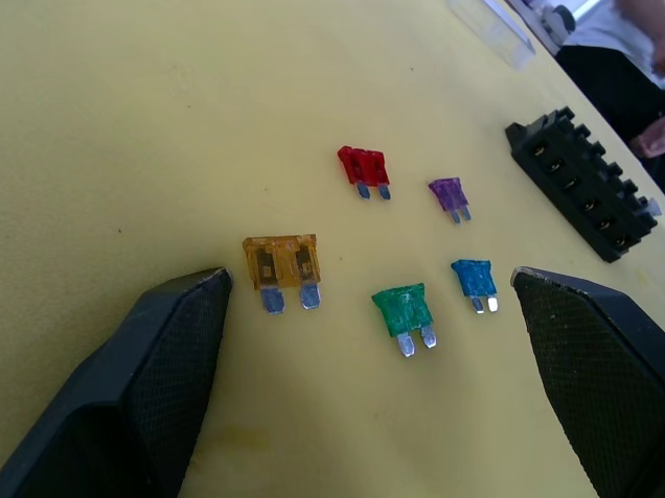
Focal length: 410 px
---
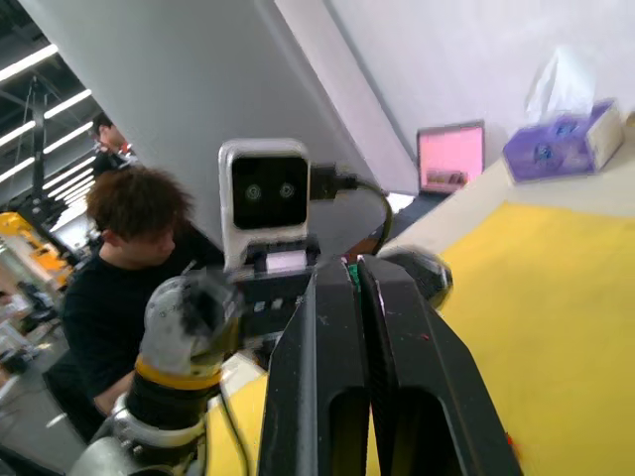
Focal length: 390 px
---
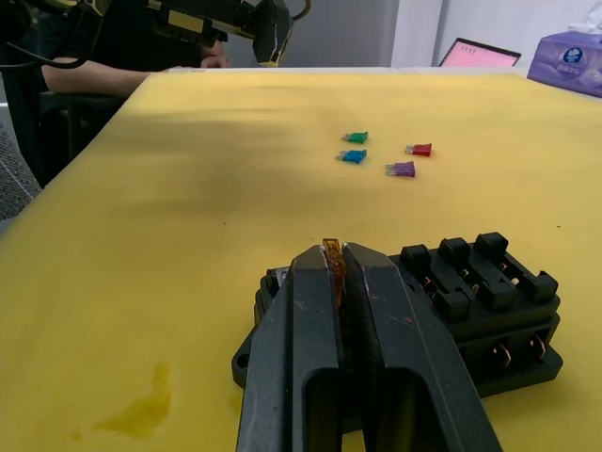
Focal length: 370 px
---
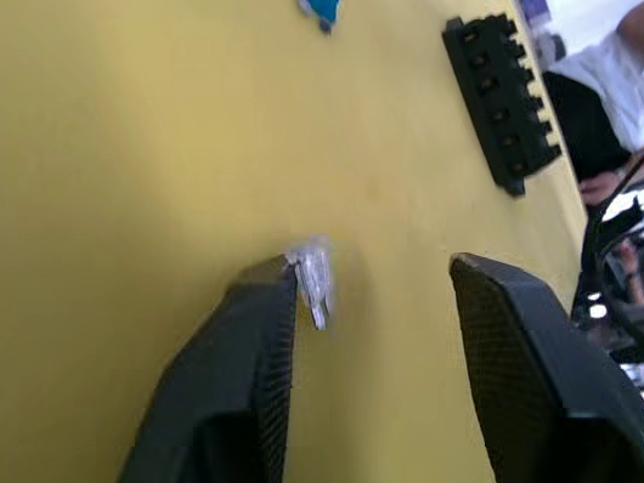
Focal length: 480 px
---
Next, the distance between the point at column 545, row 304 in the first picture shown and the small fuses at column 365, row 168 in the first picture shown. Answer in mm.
Approx. 75 mm.
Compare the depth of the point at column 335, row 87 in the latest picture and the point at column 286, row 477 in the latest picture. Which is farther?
The point at column 335, row 87 in the latest picture.
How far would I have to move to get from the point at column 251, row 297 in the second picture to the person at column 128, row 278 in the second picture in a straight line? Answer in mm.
Approx. 940 mm.
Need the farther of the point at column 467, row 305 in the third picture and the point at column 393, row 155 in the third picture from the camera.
The point at column 393, row 155 in the third picture.
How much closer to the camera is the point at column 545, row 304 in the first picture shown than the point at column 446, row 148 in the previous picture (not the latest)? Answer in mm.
189 mm.
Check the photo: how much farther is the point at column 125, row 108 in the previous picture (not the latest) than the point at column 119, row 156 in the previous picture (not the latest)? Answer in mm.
Approx. 100 mm.
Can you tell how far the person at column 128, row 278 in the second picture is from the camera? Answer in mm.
Approx. 987 mm.
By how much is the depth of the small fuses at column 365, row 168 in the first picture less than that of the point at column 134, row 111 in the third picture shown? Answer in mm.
210 mm.
